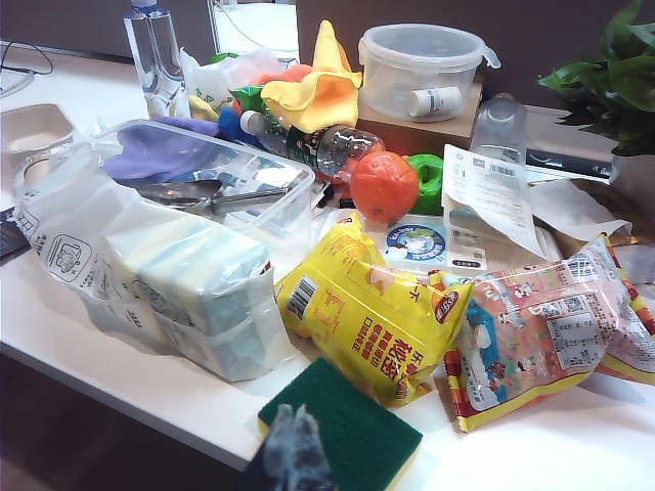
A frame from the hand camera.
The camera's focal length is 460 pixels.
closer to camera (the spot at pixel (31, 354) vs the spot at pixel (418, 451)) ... the spot at pixel (418, 451)
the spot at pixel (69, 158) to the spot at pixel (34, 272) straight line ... 14.5 cm
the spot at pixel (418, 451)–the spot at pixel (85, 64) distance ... 115.8 cm
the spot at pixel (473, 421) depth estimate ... 36.1 cm
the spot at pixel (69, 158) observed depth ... 46.9 cm
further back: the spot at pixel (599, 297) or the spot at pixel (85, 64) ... the spot at pixel (85, 64)
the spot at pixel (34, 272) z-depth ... 51.9 cm
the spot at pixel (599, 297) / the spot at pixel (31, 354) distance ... 48.9 cm
